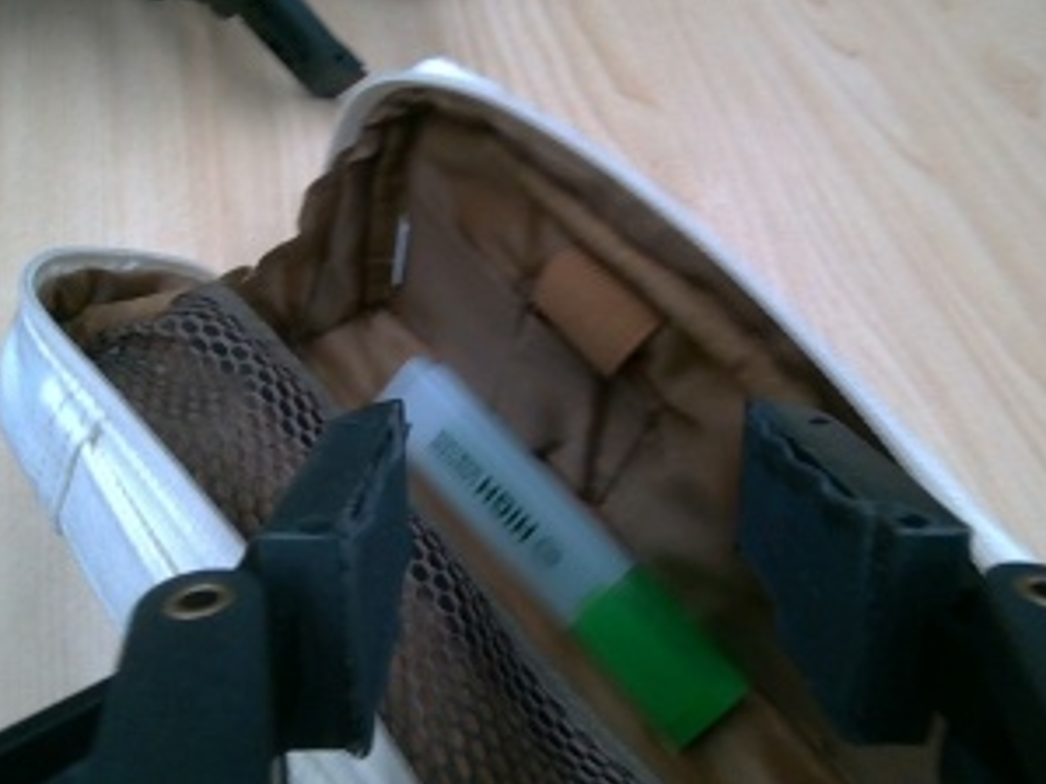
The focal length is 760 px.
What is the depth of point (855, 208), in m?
0.281
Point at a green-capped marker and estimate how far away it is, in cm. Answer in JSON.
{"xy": [557, 530], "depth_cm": 19.4}
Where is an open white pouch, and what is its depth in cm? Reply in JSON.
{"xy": [99, 456], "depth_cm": 13.0}
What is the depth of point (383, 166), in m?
0.185
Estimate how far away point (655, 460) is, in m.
0.168
